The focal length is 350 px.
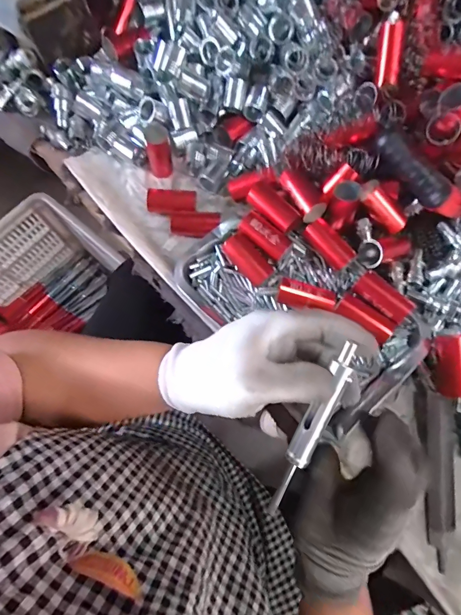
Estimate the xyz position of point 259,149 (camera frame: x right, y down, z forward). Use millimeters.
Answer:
(38, -209, 461)

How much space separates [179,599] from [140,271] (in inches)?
12.70

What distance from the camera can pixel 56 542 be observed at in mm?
184

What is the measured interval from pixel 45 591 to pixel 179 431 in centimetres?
30.8

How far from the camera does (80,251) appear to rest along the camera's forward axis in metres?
1.029

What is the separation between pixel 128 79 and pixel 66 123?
0.347 ft

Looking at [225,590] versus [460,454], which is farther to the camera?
[460,454]

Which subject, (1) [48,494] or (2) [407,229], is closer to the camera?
(1) [48,494]

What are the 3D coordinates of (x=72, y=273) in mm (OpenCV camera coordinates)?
(-462, -98, 1017)

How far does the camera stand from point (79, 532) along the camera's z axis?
0.604ft

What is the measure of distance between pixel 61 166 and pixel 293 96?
318mm

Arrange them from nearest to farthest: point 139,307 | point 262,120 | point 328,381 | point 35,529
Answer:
point 35,529 < point 328,381 < point 262,120 < point 139,307

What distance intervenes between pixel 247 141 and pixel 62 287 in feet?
2.469

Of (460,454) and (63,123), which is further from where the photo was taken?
(63,123)

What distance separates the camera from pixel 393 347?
1.242 ft

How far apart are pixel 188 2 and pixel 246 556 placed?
0.631 meters

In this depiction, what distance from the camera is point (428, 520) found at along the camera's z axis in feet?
1.123

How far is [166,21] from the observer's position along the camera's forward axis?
485 millimetres

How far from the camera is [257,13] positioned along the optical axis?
432mm

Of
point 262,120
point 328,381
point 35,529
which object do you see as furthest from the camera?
point 262,120

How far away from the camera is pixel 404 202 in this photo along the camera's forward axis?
43.4 centimetres

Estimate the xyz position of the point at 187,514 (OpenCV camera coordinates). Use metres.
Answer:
(-0.033, 0.161, 0.271)

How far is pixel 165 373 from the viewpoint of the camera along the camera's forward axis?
0.257 m
